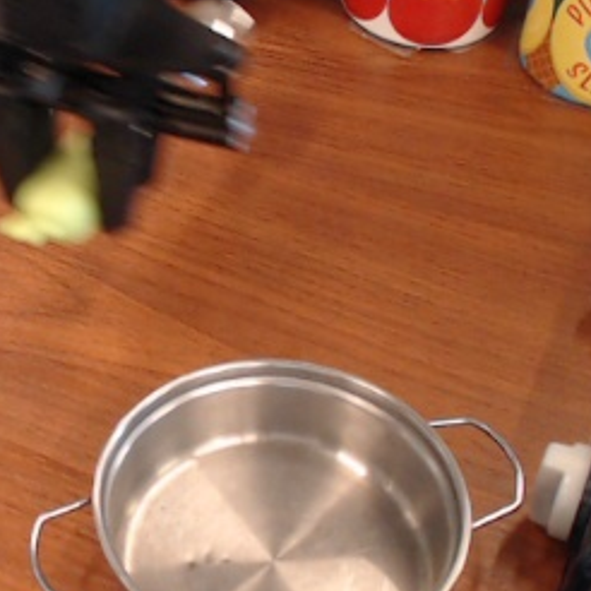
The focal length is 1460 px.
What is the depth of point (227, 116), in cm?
39.7
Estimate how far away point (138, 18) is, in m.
0.400
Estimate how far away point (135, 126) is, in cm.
40.0
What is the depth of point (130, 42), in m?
0.393
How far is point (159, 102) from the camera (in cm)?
40.3
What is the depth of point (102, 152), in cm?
41.2
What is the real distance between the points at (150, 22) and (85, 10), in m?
0.025
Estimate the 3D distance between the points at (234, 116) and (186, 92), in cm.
1.6
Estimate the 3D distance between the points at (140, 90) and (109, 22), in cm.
2.0
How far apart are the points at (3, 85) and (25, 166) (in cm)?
3.0
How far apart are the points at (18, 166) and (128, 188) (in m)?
0.035
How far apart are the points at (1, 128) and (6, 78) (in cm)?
1.5
